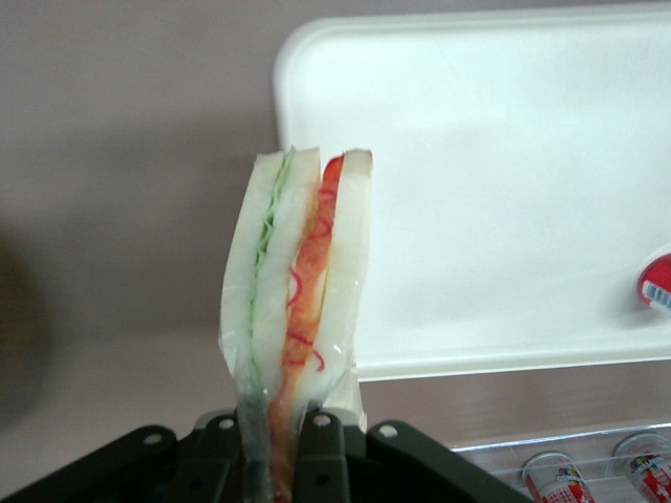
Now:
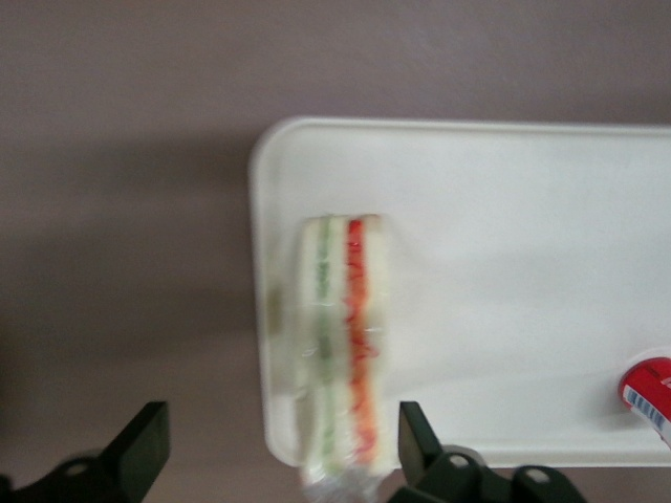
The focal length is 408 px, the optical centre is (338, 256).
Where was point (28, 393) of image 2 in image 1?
[78, 327]
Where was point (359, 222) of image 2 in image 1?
moved
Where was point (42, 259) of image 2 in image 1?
[80, 192]
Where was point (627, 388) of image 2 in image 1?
[646, 283]
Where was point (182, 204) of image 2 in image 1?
[211, 126]
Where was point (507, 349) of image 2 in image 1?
[531, 253]
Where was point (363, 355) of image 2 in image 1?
moved
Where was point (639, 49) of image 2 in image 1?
out of view
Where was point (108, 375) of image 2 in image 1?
[151, 305]
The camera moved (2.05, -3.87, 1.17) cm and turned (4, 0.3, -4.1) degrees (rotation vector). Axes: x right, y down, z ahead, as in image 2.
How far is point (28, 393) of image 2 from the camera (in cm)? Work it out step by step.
Match in image 1: (78, 327)
Lens distortion: small
Without the rotation = (78, 327) rotated by (-4, -0.3, 4.1) degrees = (66, 338)
Disparity in y = 338 - 393 = -55 px
Pixels from centre = 338 - 256 = 82 px
Depth = (focal length · move down - pixels from centre · move ahead) / disparity = (408 · (-3.87) - 82 · 1.17) / (-55) = (-1578.96 - 95.94) / (-55) = -1674.9 / (-55) = 30.5 cm
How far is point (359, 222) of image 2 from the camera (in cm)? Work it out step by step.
Match in image 1: it moved, so can't triangulate
Estimated depth ≈ 23.8 cm
